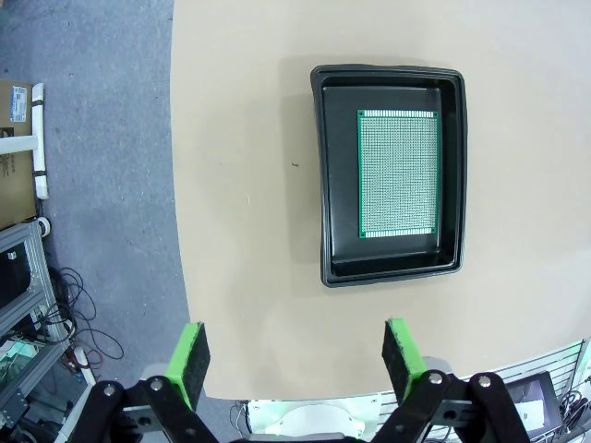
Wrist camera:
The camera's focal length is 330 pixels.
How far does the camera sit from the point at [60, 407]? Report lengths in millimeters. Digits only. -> 1444
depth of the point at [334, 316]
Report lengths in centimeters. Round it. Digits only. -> 34
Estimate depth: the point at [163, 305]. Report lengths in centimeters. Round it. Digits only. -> 127
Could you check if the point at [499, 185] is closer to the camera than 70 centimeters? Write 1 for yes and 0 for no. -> 1
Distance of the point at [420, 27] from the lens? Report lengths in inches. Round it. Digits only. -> 10
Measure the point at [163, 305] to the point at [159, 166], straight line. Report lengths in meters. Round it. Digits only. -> 0.56
